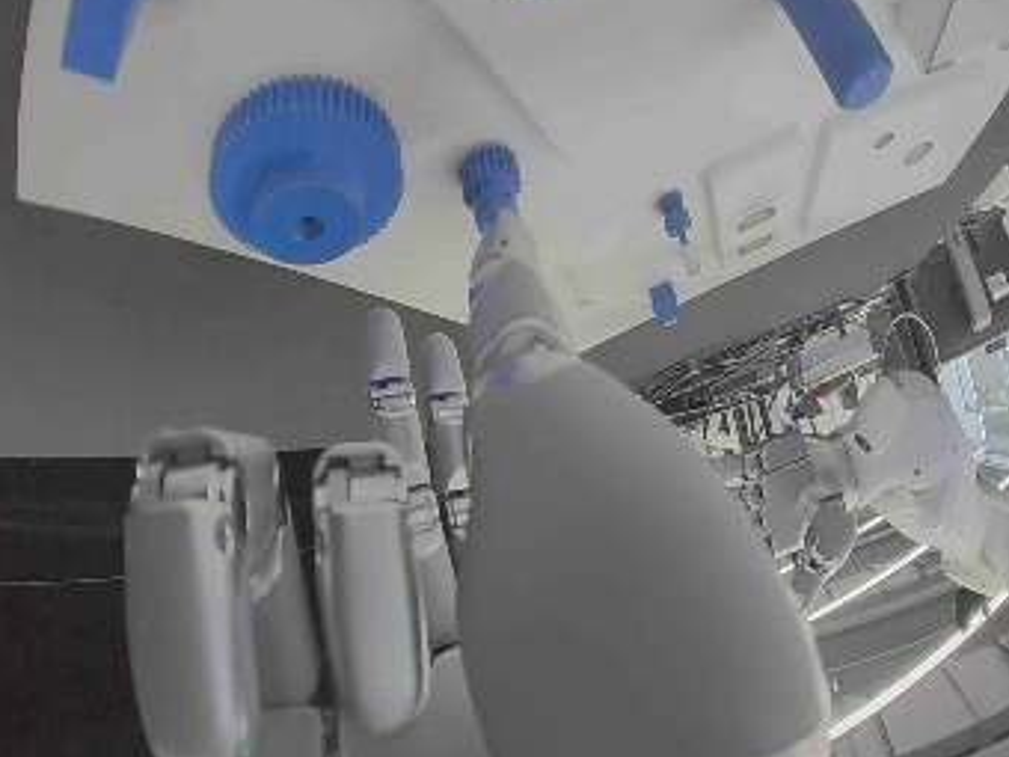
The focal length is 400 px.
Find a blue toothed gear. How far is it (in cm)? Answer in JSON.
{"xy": [304, 167], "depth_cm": 9.1}
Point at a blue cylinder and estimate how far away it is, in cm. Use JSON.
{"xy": [841, 63], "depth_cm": 6.3}
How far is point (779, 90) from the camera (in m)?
0.13
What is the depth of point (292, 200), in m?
0.09
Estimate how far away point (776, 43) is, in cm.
9.4
